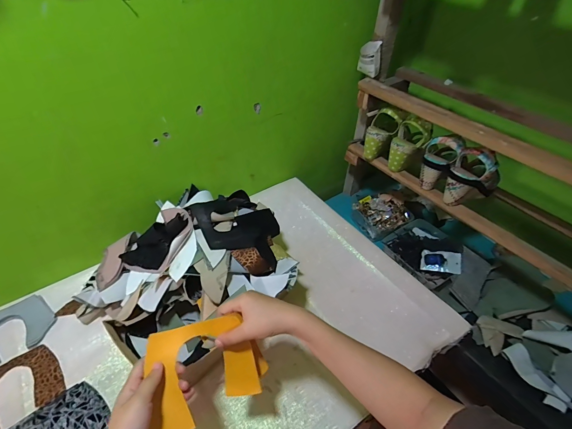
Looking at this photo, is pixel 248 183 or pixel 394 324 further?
pixel 248 183

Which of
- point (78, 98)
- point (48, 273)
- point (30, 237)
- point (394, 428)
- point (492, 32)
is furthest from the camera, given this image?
point (492, 32)

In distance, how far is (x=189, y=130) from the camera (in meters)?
0.670

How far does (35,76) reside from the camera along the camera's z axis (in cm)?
46.8

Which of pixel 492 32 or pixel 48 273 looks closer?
pixel 48 273

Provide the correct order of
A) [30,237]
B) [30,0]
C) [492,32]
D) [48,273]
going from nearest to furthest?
[30,0] → [30,237] → [48,273] → [492,32]

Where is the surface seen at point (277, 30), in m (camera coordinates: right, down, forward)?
(-0.018, -0.406, 0.663)

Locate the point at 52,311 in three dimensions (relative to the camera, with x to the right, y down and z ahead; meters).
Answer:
(-0.493, 0.204, 0.635)

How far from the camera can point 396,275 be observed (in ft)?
2.340

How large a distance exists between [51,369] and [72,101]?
19.24 inches

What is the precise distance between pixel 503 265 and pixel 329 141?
23.54 inches

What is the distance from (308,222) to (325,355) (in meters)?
0.470

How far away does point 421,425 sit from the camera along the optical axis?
13.55 inches

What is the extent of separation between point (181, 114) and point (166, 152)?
0.089 metres

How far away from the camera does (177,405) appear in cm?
37.1

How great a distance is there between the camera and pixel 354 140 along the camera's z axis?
100.0 cm

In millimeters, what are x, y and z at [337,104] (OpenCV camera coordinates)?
(152, -324, 891)

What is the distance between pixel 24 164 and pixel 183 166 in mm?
286

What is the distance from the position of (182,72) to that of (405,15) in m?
0.738

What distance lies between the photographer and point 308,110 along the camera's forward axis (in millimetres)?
841

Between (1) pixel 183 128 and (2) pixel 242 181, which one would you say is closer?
(1) pixel 183 128

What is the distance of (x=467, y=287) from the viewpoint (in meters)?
0.809

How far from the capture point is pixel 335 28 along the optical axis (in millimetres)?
749
